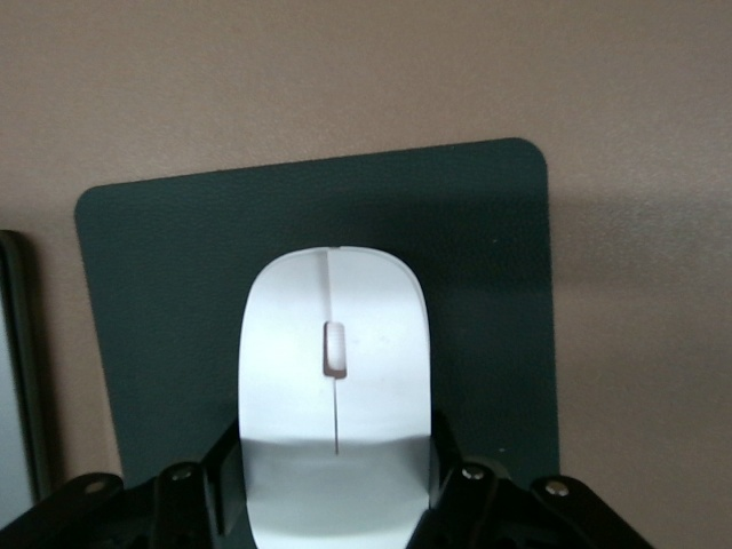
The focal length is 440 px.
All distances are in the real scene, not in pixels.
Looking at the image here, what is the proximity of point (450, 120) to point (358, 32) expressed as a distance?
0.04 m

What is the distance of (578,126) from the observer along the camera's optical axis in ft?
0.47

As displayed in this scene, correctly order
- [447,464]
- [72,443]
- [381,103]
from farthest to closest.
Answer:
[72,443] > [381,103] > [447,464]

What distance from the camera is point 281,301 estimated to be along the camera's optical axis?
135 millimetres

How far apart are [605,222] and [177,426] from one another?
0.547ft

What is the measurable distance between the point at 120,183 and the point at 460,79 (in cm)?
12.0

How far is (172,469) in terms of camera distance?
11.4cm

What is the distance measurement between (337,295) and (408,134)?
0.06m

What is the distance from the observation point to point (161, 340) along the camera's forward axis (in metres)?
0.16

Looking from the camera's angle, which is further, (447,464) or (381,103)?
(381,103)

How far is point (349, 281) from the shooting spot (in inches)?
5.35

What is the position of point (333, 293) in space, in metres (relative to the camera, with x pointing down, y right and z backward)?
(0.004, -0.011, -0.136)

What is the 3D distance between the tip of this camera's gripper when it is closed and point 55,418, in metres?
0.11

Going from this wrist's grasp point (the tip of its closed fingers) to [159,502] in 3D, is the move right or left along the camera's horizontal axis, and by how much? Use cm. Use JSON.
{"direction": "left", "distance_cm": 3.8}

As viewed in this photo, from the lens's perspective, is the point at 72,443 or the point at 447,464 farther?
the point at 72,443

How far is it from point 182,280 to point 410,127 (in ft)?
0.31

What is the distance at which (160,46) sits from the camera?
146mm

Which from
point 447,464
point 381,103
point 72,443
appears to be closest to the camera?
point 447,464

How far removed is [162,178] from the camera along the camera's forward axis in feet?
0.50

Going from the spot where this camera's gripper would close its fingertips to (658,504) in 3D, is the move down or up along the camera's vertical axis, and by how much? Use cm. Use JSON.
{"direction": "down", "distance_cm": 1.9}

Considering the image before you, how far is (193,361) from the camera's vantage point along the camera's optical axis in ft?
0.52

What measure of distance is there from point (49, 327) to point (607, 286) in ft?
0.65

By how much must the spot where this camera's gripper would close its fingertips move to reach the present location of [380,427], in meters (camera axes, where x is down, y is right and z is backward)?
(-0.017, 0.014, 0.027)

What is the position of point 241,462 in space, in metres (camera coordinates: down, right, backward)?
(0.058, -0.040, -0.139)

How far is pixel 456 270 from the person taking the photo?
149 mm

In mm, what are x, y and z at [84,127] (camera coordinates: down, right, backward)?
(-52, -98, -151)
